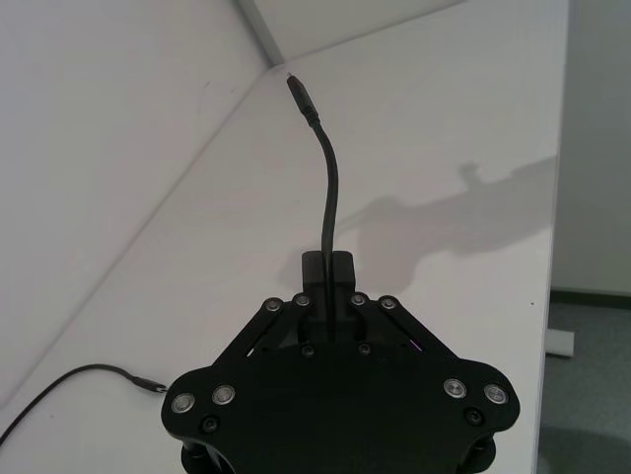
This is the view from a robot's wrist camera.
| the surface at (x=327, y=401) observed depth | 0.097m |
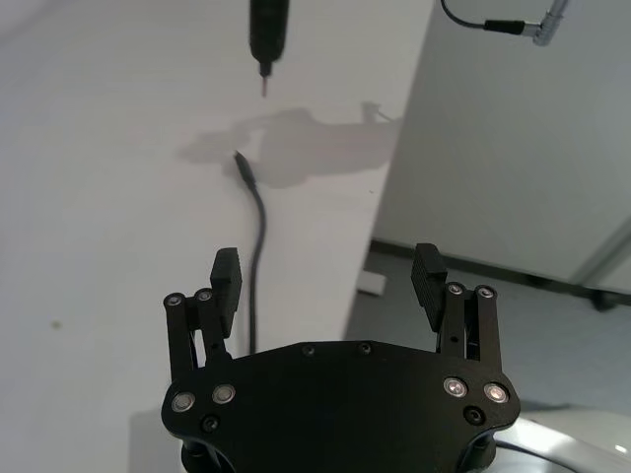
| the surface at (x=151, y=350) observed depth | 0.256m |
